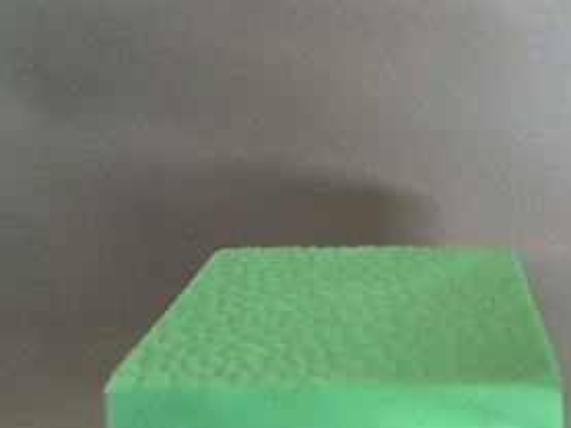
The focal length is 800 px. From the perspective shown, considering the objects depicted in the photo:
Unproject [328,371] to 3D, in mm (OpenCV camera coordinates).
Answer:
(6, 22, 113)

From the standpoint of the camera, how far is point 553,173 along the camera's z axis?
0.649 feet

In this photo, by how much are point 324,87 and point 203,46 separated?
0.033 m

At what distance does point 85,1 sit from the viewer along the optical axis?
0.208m

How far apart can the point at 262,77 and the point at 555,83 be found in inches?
2.93

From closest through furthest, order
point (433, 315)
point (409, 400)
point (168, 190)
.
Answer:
point (409, 400) → point (433, 315) → point (168, 190)

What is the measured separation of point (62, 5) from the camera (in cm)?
21.0

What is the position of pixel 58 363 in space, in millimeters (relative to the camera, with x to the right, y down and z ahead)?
(-60, 40, 233)

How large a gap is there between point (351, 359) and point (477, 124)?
0.101 meters

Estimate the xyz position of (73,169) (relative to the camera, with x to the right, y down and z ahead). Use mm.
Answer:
(-54, -12, 220)

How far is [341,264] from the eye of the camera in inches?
6.04

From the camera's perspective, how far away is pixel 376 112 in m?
0.202

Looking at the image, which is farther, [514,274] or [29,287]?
[29,287]

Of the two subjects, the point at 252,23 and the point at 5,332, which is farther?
the point at 5,332

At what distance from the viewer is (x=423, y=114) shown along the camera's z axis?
200 mm

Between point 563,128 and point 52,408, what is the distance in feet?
0.518

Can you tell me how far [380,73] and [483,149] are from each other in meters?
0.033

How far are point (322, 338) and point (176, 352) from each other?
0.021 m

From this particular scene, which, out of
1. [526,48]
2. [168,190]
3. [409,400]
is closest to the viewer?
[409,400]

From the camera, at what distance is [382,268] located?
0.492 feet

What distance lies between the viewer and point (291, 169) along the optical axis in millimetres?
209

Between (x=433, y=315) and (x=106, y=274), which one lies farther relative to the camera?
(x=106, y=274)

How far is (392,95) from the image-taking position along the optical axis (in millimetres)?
200
